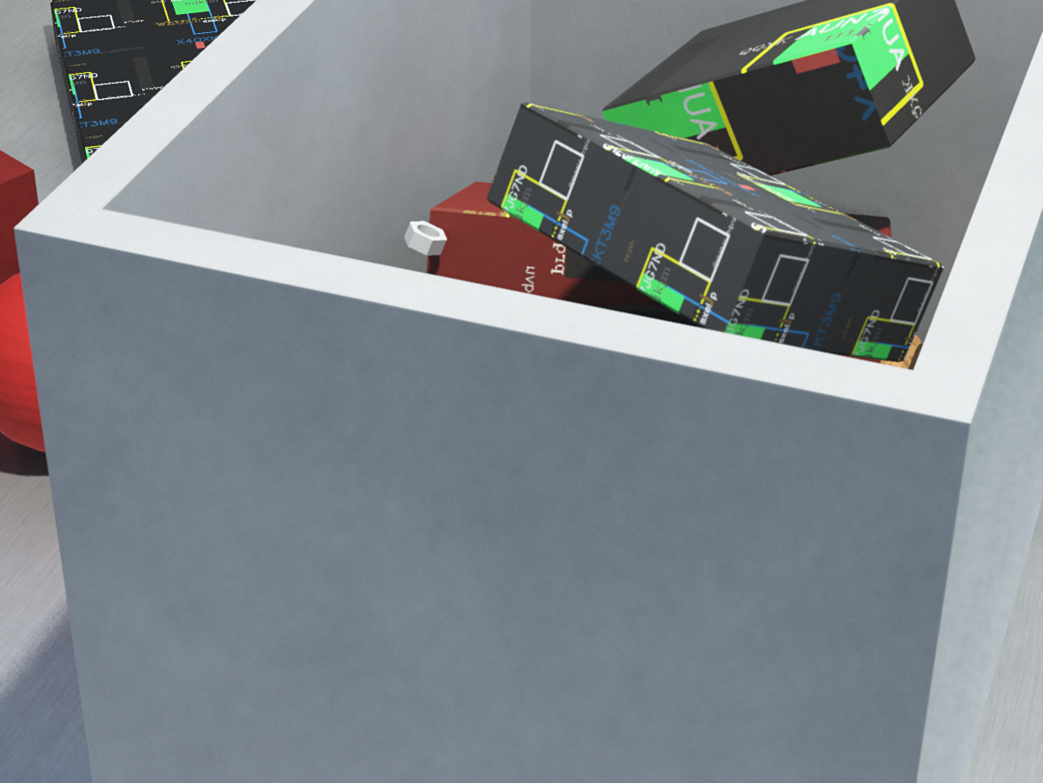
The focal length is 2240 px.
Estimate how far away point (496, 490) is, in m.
0.460
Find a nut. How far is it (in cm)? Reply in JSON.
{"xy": [425, 238], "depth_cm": 60.6}
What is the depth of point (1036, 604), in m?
0.709
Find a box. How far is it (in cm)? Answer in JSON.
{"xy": [804, 81], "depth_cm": 60.3}
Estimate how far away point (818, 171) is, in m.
0.723
